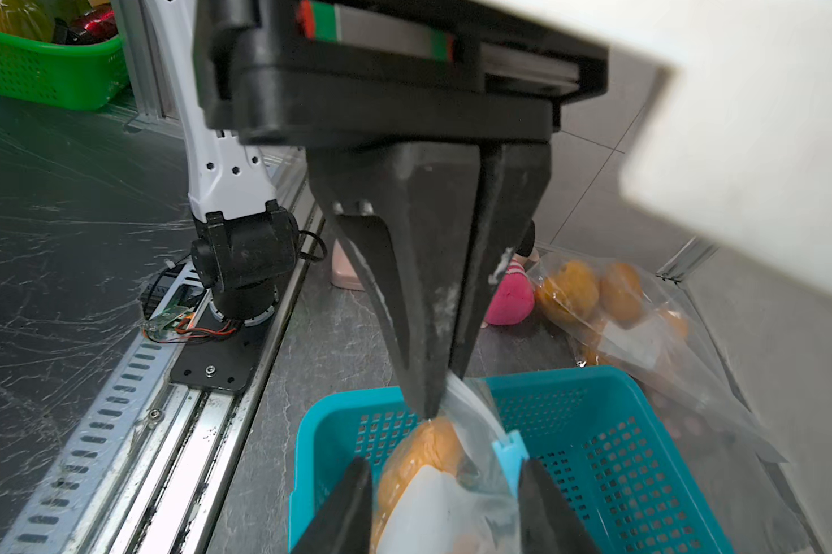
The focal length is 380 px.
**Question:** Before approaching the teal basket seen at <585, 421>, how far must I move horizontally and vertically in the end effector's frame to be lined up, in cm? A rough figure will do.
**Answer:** Right by 15 centimetres, then down by 27 centimetres.

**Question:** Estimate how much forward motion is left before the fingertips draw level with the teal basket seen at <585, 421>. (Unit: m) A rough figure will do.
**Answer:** 0.25 metres.

